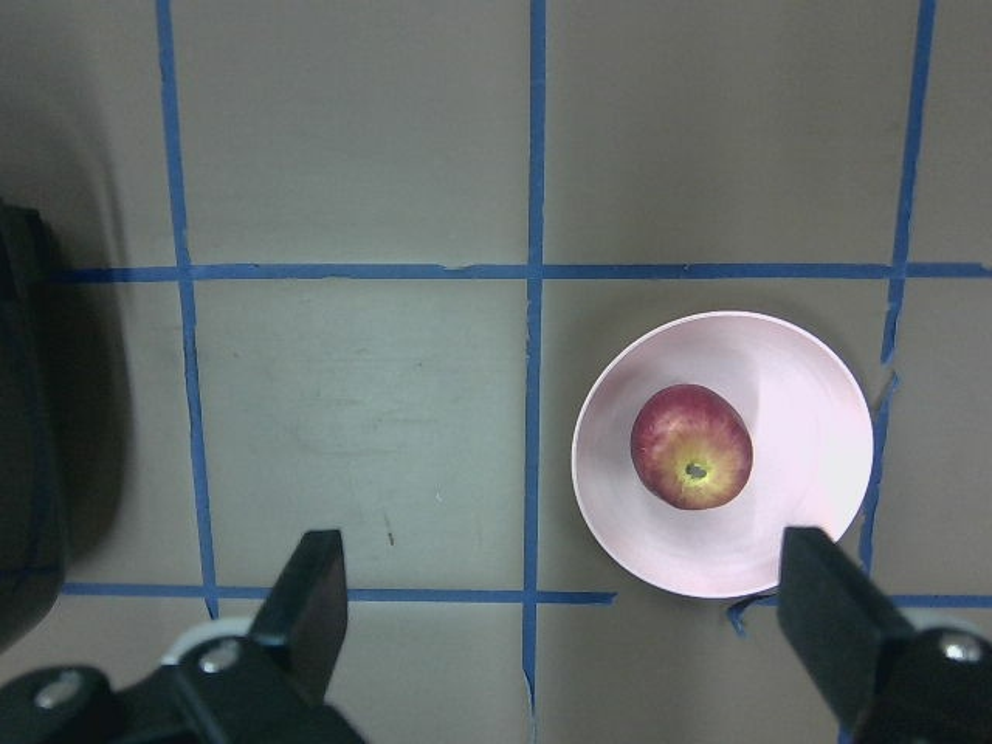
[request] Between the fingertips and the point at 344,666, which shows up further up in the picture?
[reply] the fingertips
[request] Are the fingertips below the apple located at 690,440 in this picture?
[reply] yes
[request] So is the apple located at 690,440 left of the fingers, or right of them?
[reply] right
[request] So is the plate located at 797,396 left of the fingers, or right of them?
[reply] right
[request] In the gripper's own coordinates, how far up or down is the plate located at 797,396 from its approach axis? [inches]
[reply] 1.9 inches down
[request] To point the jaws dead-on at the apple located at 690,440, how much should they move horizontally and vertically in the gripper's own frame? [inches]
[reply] 3.6 inches to the right and 2.3 inches down
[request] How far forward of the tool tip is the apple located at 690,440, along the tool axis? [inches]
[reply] approximately 10.5 inches
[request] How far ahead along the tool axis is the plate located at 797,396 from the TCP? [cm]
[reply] approximately 33.2 centimeters
